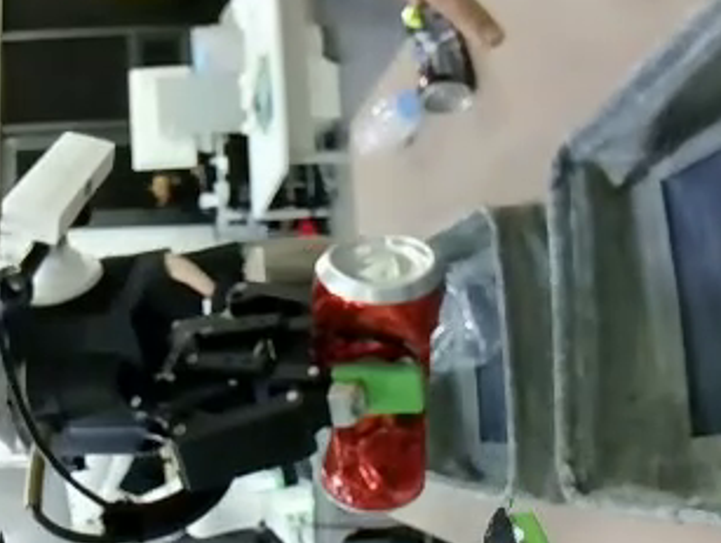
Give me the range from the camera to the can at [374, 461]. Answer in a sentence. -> The can at [374, 461] appears at a camera distance of 38.1 cm.
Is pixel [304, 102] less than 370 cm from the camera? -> yes
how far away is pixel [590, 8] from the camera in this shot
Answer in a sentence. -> Looking through the camera, pixel [590, 8] is about 60.7 cm away.
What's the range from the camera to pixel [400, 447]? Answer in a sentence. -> The distance from the camera to pixel [400, 447] is 38.0 cm.
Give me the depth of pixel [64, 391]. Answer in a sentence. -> The range from the camera to pixel [64, 391] is 36.6 cm.
